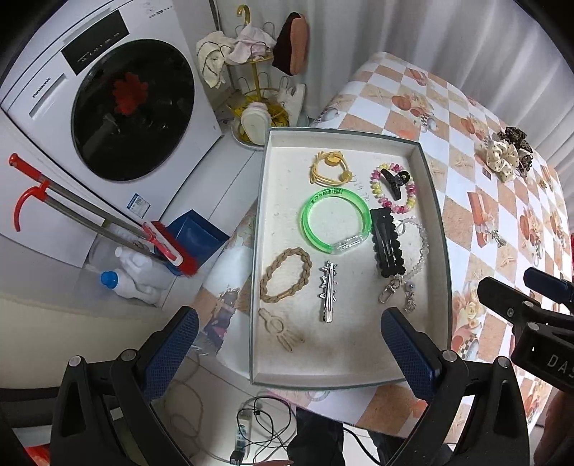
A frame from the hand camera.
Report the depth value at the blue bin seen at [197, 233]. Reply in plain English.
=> The estimated depth of the blue bin seen at [197, 233] from the camera is 87.3 centimetres.
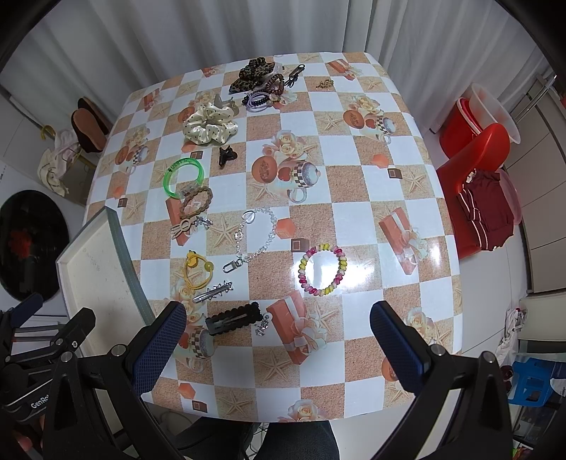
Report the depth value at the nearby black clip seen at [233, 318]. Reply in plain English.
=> The estimated depth of the nearby black clip seen at [233, 318] from the camera is 28.8 centimetres.
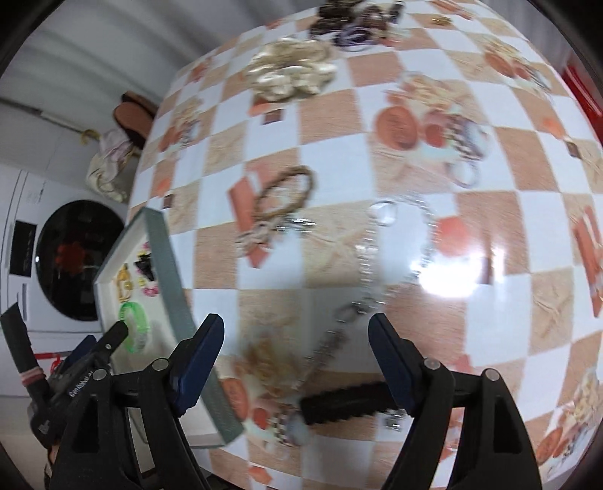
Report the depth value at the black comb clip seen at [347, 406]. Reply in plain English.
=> The estimated depth of the black comb clip seen at [347, 406] from the camera is 15.1 centimetres.
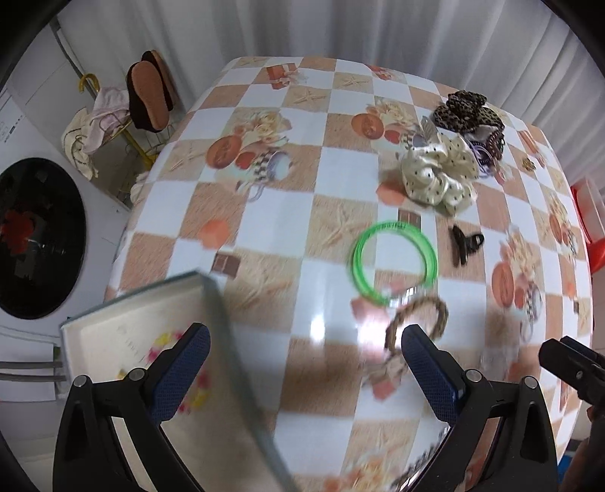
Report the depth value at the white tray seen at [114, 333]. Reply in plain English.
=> The estimated depth of the white tray seen at [114, 333] from the camera is 17.2 centimetres.
